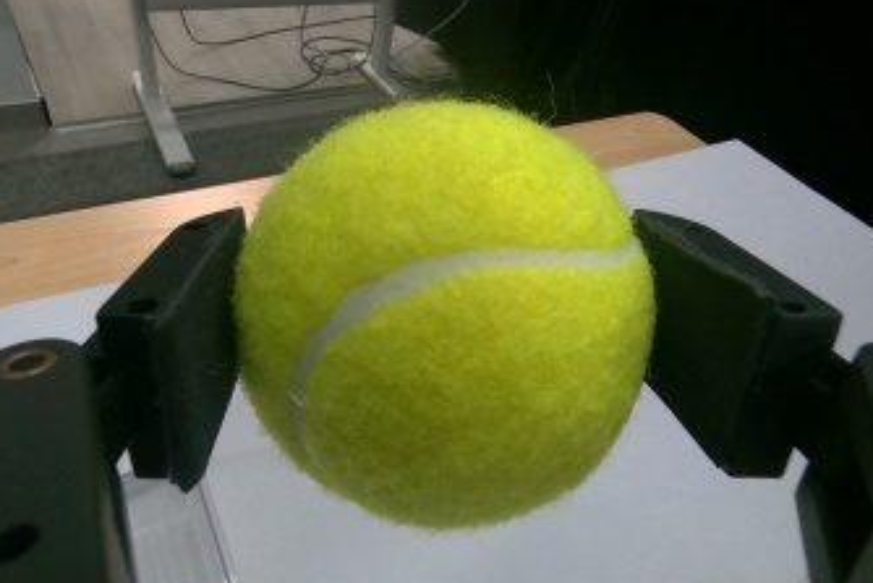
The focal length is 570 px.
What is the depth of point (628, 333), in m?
0.086
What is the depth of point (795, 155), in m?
1.128
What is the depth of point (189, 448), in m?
0.082
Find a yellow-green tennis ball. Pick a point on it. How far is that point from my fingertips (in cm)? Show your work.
Where the fingertips would meet: at (424, 273), depth ≈ 10.8 cm
Yellow-green tennis ball: at (443, 291), depth ≈ 7.6 cm
Ahead = object depth − fingertip depth = 7.6 − 10.8 = -3.2 cm
Right of the fingertips ≈ 0.1 cm
Down from the fingertips ≈ 0.4 cm
Straight-line distance = √(ahead² + right² + down²) = √((-3.2)² + 0.1² + 0.4²) = 3.2 cm
